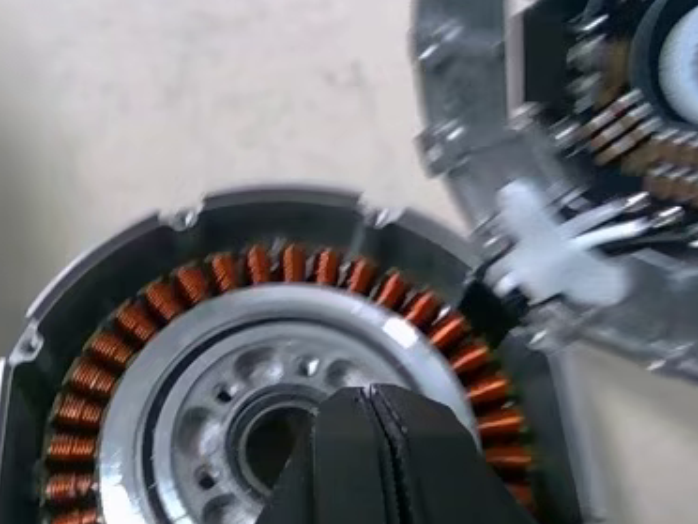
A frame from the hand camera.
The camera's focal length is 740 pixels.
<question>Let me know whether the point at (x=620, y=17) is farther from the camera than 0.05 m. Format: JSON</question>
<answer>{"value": true}</answer>
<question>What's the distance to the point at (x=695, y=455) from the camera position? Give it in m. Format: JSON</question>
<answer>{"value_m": 0.145}</answer>
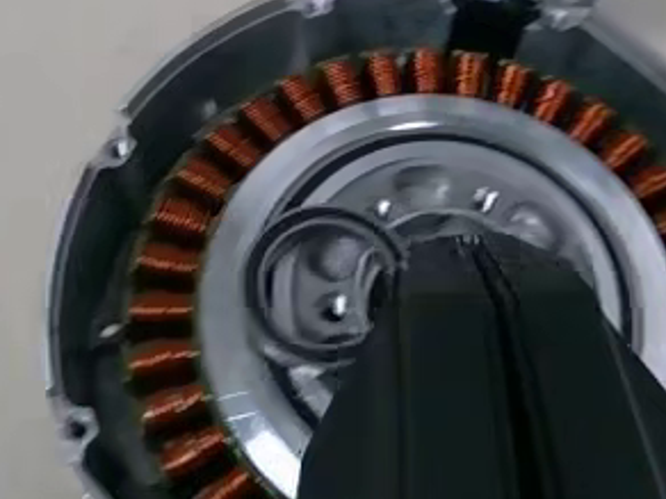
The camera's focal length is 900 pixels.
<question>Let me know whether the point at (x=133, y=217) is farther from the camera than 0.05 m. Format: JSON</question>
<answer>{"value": true}</answer>
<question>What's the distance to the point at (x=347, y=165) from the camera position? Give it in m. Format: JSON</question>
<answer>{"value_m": 0.117}</answer>
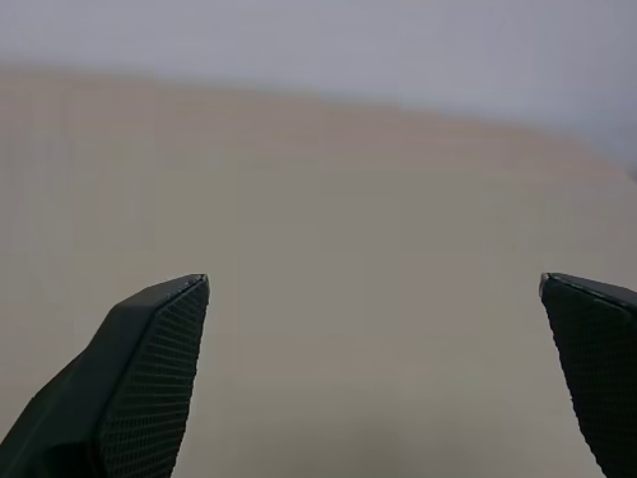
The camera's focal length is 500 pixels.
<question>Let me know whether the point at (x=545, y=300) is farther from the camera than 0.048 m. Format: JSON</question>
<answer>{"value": true}</answer>
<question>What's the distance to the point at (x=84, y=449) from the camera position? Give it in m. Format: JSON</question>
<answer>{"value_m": 0.057}</answer>
